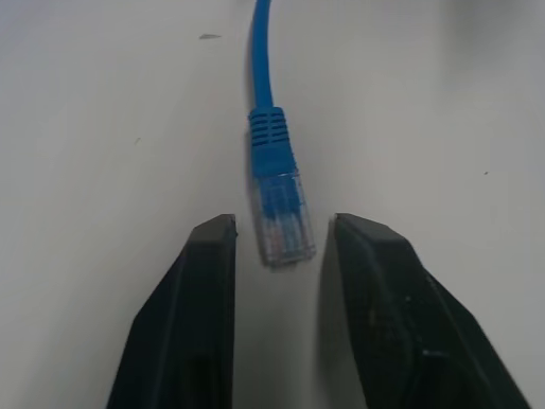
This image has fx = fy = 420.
The distance between the lens and the spot at 294,155 is 10 centimetres.
The distance between the lens and the spot at 229,296 is 7 centimetres.
The distance between the lens and the spot at 309,383 is 9 centimetres.
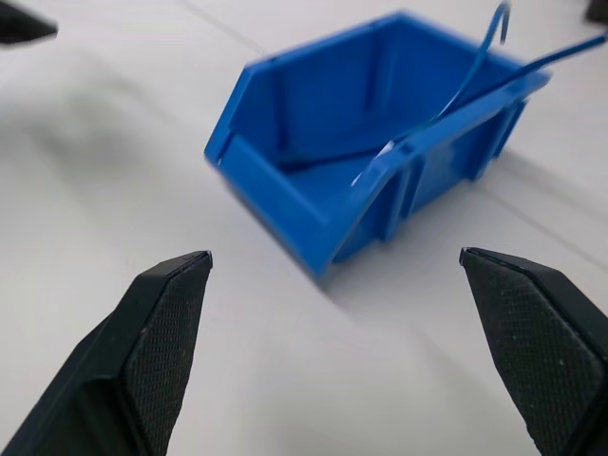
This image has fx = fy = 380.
The distance between the lens and the spot at 286,236 is 20 centimetres.
The distance between the lens and the spot at 596,375 is 6 centimetres.
The distance between the lens and the spot at 492,198 is 25 centimetres.
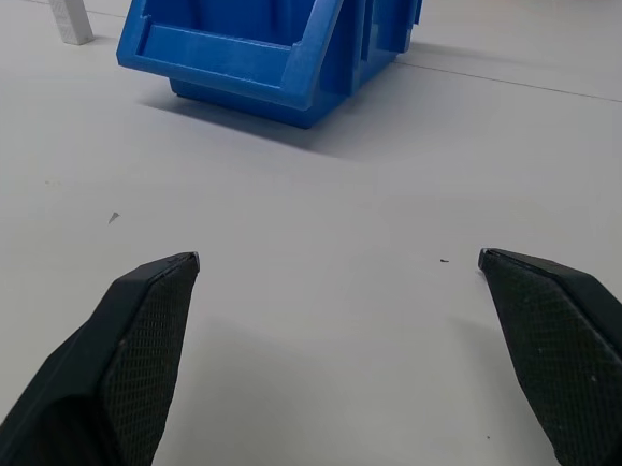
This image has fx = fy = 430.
The distance between the lens and the spot at 191,5 is 25 centimetres.
The distance between the lens and the spot at 188,95 is 25 centimetres.
The distance between the lens and the spot at 558,287 is 8 centimetres.
